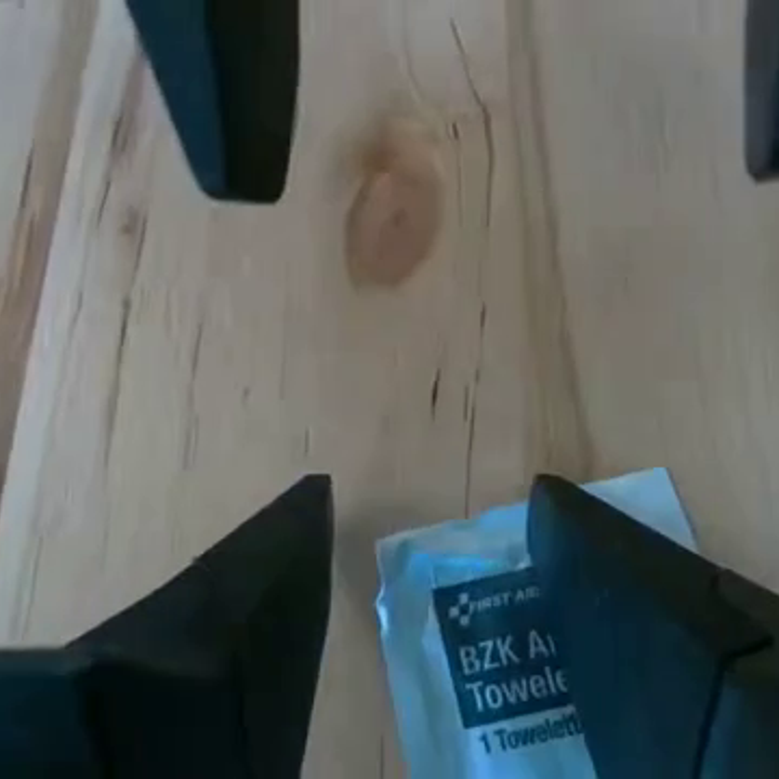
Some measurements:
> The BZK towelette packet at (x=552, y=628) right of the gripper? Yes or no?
Yes.
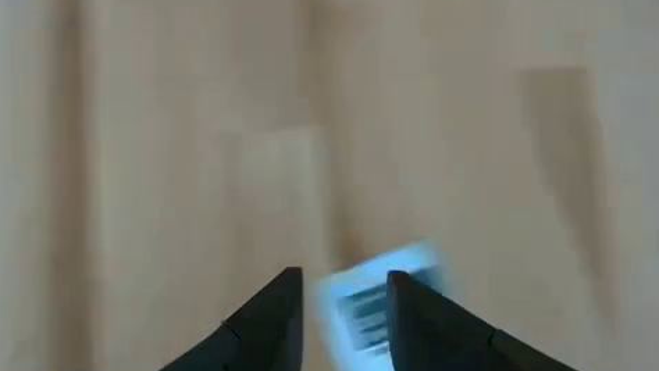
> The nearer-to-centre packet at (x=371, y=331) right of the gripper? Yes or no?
Yes.
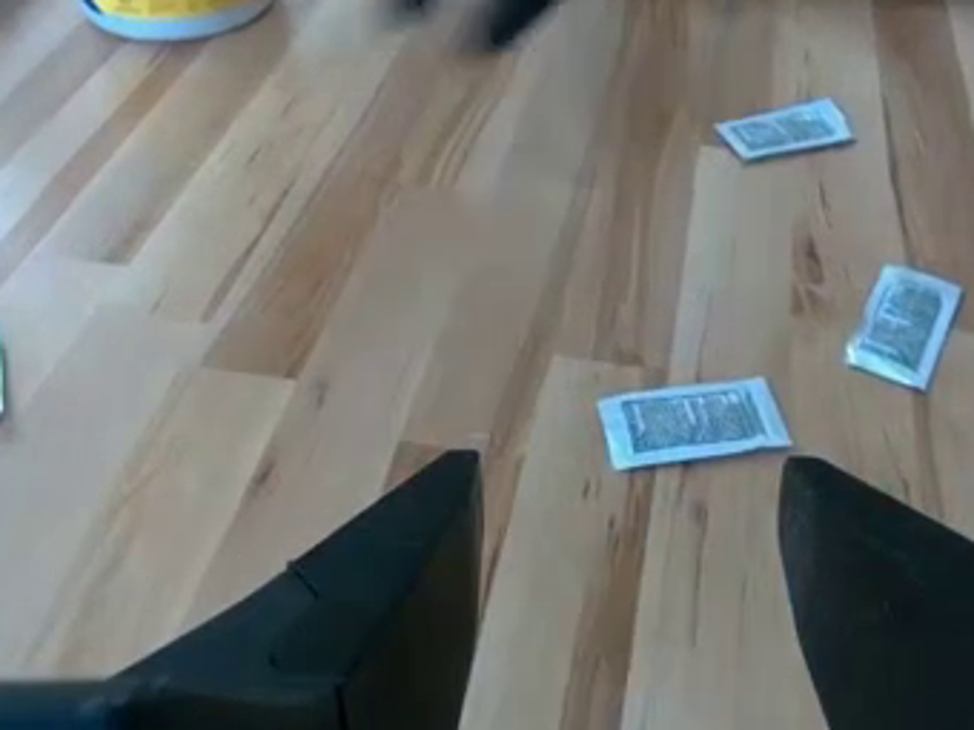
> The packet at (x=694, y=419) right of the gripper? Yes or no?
Yes.
